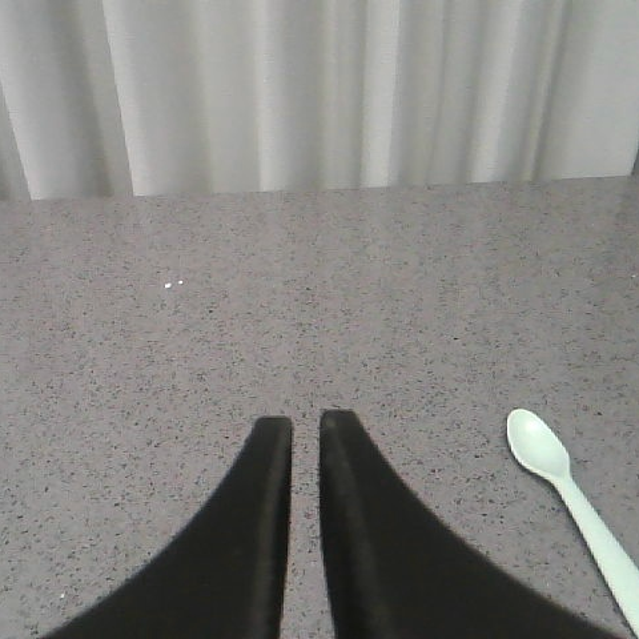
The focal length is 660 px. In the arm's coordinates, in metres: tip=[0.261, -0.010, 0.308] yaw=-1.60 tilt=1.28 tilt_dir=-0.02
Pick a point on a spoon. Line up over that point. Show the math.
Spoon: pixel (537, 449)
Going straight down, the gripper lands: below the image
Gap right in the image ≈ 0.146 m
Gap up in the image ≈ 0.191 m
Image right, in the arm's axes = (cos(yaw), sin(yaw)) = (cos(-1.60), sin(-1.60)) = (-0.029, -1.000)
Image up, in the arm's axes = (-sin(yaw), cos(yaw)) = (1.000, -0.029)
Move = gap right × image right + gap up × image up = 0.146 × (-0.029, -1.000) + 0.191 × (1.000, -0.029) = (0.187, -0.152) m
New position = tip + move = (0.261, -0.010) + (0.187, -0.152) = (0.448, -0.162) m
Length of the move = √(0.187² + (-0.152)²) = 0.241 m
Already lined up (within 0.02 m)? 0.241 ≥ 0.02, so no
